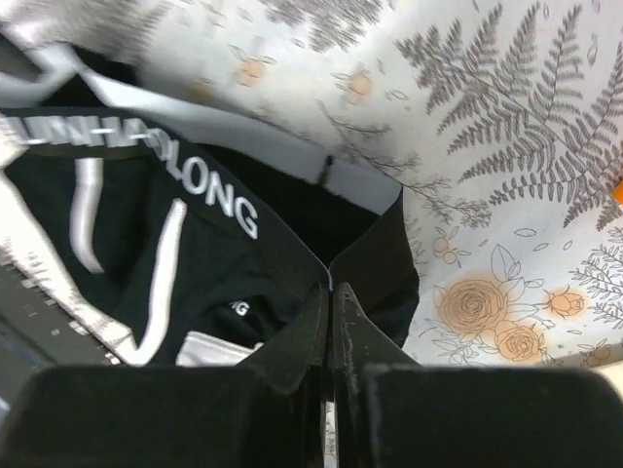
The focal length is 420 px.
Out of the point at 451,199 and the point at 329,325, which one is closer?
the point at 329,325

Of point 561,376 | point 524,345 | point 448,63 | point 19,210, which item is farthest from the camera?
point 19,210

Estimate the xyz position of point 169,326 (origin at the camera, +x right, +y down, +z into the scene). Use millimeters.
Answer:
(-94, 62, 286)

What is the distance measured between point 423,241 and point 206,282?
0.14 meters

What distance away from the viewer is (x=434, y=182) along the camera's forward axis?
0.795 feet

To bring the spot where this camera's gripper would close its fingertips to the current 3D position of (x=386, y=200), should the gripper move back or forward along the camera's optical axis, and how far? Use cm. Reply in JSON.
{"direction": "forward", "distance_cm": 9.4}

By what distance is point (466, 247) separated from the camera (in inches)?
9.92

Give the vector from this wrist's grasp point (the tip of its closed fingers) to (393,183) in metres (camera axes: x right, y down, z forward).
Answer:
(0.040, -0.049, 0.091)

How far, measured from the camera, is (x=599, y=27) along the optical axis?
0.20 meters

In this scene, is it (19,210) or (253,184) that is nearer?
(253,184)

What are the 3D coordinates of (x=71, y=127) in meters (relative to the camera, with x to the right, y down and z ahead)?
(-0.127, -0.056, 0.229)

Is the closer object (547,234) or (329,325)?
(329,325)

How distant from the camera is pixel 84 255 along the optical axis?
0.896ft

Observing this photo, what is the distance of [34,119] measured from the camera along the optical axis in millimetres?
223

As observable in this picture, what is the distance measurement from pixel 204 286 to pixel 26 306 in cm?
16.1

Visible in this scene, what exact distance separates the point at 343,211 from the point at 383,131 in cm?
5.1

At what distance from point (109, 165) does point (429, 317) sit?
0.22 meters

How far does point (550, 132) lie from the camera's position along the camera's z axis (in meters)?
0.22

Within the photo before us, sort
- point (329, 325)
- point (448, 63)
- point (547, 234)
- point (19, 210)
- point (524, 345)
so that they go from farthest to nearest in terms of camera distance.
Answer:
1. point (19, 210)
2. point (524, 345)
3. point (547, 234)
4. point (448, 63)
5. point (329, 325)

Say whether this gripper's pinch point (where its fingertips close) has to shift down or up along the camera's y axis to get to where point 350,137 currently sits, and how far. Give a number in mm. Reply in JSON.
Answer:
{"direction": "up", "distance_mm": 75}

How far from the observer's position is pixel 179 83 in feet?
0.82

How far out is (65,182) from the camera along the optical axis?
268 millimetres

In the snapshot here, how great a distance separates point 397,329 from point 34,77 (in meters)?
0.23

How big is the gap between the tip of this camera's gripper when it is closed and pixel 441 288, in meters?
0.14

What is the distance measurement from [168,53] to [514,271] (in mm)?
242

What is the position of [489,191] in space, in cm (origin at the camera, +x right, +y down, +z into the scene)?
(10.3, -2.4, 23.8)

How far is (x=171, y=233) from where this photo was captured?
0.27 meters
